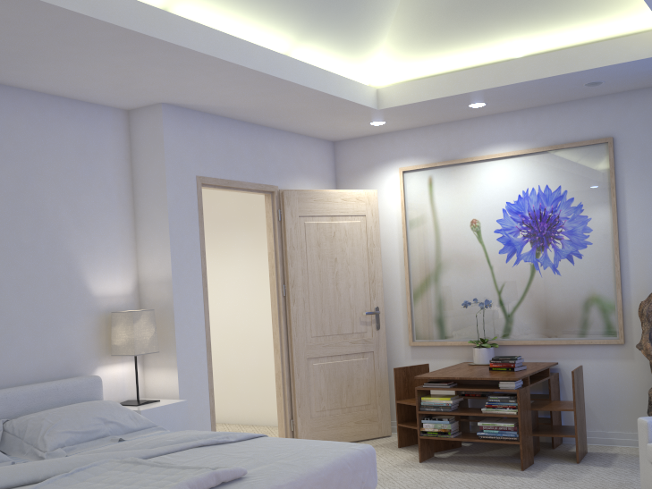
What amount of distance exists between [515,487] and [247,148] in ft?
9.82

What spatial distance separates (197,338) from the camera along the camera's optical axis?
5218 millimetres

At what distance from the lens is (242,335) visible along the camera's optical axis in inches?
292

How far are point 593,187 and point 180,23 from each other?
3.23 m

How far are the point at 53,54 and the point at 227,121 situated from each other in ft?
5.95

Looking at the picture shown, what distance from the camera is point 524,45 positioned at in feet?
17.2

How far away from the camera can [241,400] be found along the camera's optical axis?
24.3ft

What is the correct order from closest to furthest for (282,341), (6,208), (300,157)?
(6,208), (282,341), (300,157)

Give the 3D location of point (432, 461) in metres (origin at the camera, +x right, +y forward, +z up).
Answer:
(0.74, 5.44, -1.51)

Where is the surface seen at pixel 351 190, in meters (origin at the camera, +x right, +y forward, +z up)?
(0.20, 6.42, 0.43)

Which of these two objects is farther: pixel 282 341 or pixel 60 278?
pixel 282 341

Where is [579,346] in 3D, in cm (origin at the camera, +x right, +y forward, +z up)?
(185, 576, -75)

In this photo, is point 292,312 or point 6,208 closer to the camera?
point 6,208

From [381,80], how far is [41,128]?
243 cm

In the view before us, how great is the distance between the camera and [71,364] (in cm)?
470

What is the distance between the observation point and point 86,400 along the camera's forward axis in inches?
179

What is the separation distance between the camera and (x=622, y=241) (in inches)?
221

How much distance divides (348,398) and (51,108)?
10.2 feet

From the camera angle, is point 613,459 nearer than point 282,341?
Yes

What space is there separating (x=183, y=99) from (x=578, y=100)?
282 cm

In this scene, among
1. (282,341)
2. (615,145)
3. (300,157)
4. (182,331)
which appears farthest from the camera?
(300,157)

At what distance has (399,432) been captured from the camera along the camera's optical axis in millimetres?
5958

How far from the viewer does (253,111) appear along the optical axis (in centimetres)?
553
